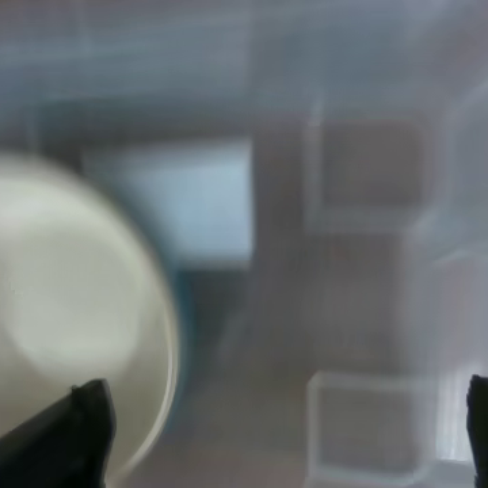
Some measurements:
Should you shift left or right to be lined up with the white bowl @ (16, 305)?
left

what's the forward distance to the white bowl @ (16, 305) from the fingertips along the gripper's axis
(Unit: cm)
18.8

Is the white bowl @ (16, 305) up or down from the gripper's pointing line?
down

